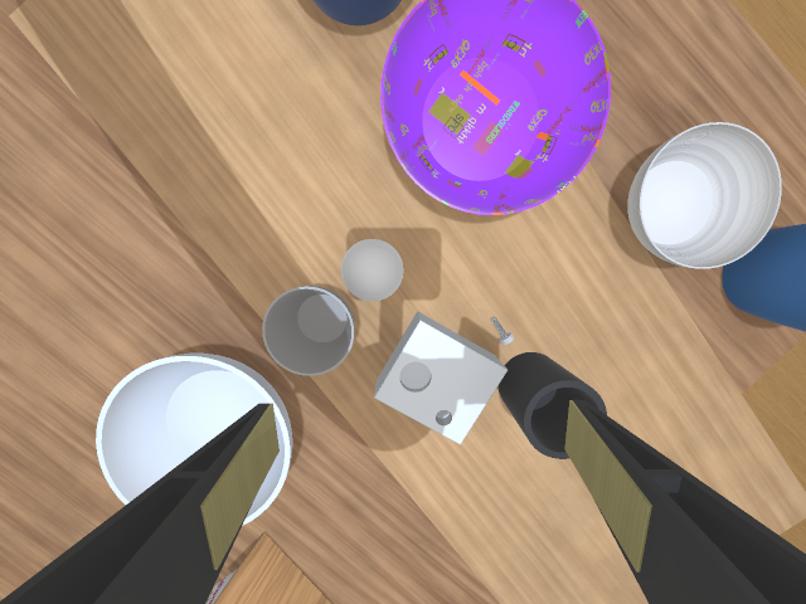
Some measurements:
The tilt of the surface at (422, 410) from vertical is 90°.
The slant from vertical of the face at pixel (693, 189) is 90°.
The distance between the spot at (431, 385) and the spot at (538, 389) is 6.4 cm.
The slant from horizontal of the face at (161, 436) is 46°.
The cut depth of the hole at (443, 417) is 1.0 cm.
